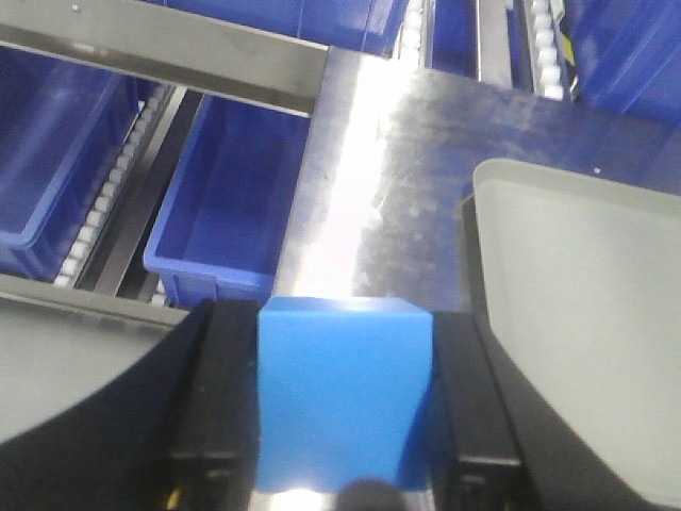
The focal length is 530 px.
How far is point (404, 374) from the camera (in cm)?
9.9
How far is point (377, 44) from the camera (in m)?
0.551
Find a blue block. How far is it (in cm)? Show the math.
Location: (344, 364)
Edges: (344, 300), (344, 484)
Span in pixels = 484 - 300 = 184 px
Physical span ≈ 3.7 cm
Depth = focal length * physical span / span in pixels = 530 * 3.7 / 184 = 10.7 cm
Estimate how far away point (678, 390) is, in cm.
32.4
